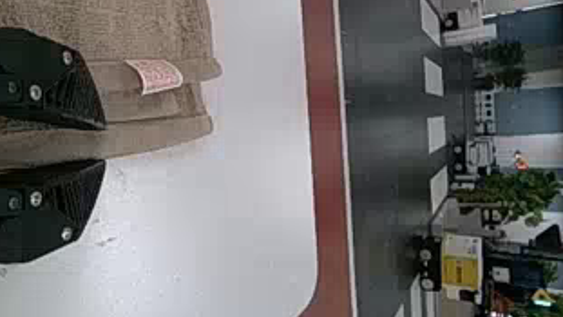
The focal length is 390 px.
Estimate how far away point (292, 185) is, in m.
0.403
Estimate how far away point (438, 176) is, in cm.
651.5
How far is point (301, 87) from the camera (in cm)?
42.9
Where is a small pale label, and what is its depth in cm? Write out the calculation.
Pixel: (160, 76)
Edges: (154, 60), (154, 93)
Size in pixels = 93 - 60 = 33 px
Real size ≈ 1.9 cm
Distance = focal length × real size / size in pixels = 390 × 1.9 / 33 = 22.5 cm
